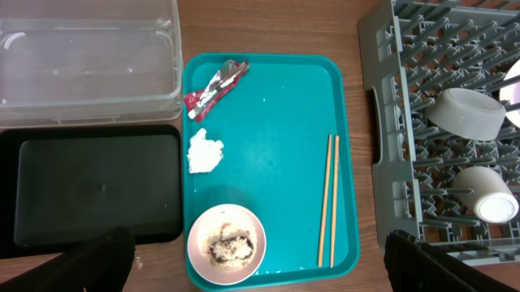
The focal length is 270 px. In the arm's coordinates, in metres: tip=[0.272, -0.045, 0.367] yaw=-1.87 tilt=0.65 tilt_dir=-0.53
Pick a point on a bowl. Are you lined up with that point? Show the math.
Bowl: at (224, 213)
Going straight down, the gripper lands at: (222, 204)
Error right in the image ≈ 0.004 m
Error up in the image ≈ -0.016 m
Image right, in the arm's axes = (cos(yaw), sin(yaw)) = (cos(-1.87), sin(-1.87)) = (-0.295, -0.956)
Image up, in the arm's axes = (-sin(yaw), cos(yaw)) = (0.956, -0.295)
Move = error right · image right + error up · image up = 0.004 · (-0.295, -0.956) + (-0.016) · (0.956, -0.295) = (-0.016, 0.001) m
New position = tip + move = (0.272, -0.045) + (-0.016, 0.001) = (0.256, -0.044) m
Distance to move = √((-0.016)² + 0.001²) = 0.016 m
Lined up (within 0.02 m)? 0.016 < 0.02, so yes
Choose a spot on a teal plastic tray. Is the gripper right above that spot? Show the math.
Teal plastic tray: at (273, 120)
Going straight down, the gripper lands at: (222, 204)
Error right in the image ≈ 0.090 m
Error up in the image ≈ 0.153 m
Image right, in the arm's axes = (cos(yaw), sin(yaw)) = (cos(-1.87), sin(-1.87)) = (-0.295, -0.956)
Image up, in the arm's axes = (-sin(yaw), cos(yaw)) = (0.956, -0.295)
Move = error right · image right + error up · image up = 0.090 · (-0.295, -0.956) + 0.153 · (0.956, -0.295) = (0.120, -0.131) m
New position = tip + move = (0.272, -0.045) + (0.120, -0.131) = (0.392, -0.176) m
Distance to move = √(0.120² + (-0.131)²) = 0.178 m
Lined up (within 0.02 m)? 0.178 ≥ 0.02, so no
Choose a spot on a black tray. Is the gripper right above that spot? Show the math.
Black tray: at (91, 178)
Going straight down, the gripper lands at: (222, 204)
Error right in the image ≈ -0.215 m
Error up in the image ≈ 0.038 m
Image right, in the arm's axes = (cos(yaw), sin(yaw)) = (cos(-1.87), sin(-1.87)) = (-0.295, -0.956)
Image up, in the arm's axes = (-sin(yaw), cos(yaw)) = (0.956, -0.295)
Move = error right · image right + error up · image up = -0.215 · (-0.295, -0.956) + 0.038 · (0.956, -0.295) = (0.100, 0.194) m
New position = tip + move = (0.272, -0.045) + (0.100, 0.194) = (0.372, 0.149) m
Distance to move = √(0.100² + 0.194²) = 0.218 m
Lined up (within 0.02 m)? 0.218 ≥ 0.02, so no
